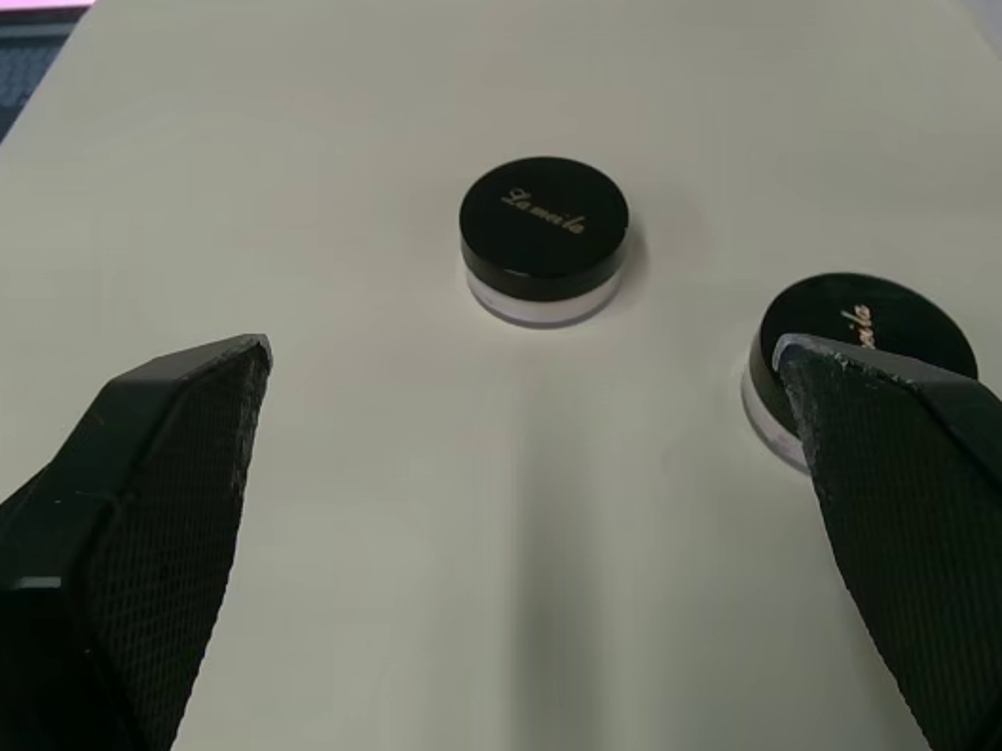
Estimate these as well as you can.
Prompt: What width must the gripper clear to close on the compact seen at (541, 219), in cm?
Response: ~4.8 centimetres

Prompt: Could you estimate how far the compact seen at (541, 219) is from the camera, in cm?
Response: ~23.1 centimetres

